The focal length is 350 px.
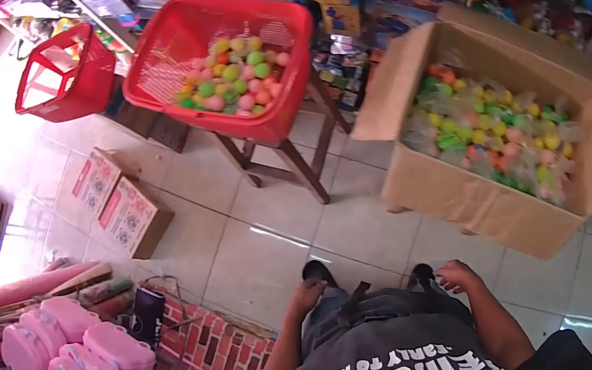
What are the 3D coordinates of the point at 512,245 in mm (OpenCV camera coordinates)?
(426, 123, 595)

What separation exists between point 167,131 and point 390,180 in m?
1.175

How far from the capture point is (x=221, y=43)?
813mm

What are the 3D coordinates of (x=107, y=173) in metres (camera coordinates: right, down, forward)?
(-0.925, -0.053, 1.548)

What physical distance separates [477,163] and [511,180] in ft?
0.277

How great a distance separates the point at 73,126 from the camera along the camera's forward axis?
6.278 feet

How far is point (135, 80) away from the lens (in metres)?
0.725

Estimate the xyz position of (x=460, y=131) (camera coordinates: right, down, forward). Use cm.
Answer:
(34.8, -11.5, 68.4)

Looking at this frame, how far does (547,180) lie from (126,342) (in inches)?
48.04

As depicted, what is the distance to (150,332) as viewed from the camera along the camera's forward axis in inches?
55.93

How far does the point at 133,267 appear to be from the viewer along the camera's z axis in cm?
167.5

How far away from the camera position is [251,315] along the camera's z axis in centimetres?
143.3

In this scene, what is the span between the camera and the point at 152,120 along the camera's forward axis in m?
1.377

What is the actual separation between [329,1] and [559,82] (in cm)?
61.1

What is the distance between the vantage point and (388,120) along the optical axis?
1.994 feet

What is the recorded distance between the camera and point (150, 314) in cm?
143.1

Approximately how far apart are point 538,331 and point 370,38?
57.66 inches

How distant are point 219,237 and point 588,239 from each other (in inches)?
67.08
